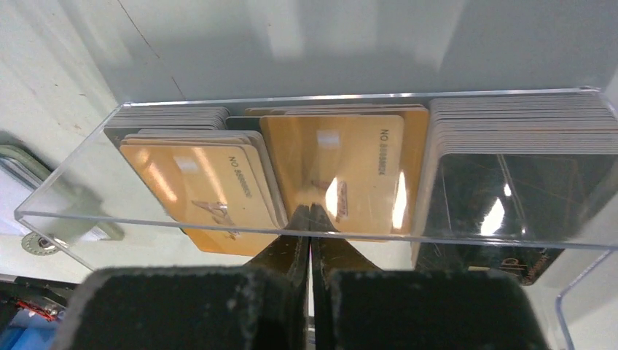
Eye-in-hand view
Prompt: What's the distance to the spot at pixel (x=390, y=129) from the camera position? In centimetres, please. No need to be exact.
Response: 12 centimetres

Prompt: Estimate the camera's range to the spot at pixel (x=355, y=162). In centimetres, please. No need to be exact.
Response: 12 centimetres

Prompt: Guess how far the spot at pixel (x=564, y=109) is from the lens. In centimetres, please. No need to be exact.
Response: 10 centimetres

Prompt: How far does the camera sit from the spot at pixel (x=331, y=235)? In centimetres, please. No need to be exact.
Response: 10 centimetres

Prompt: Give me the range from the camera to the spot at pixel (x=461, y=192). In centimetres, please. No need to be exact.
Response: 11 centimetres

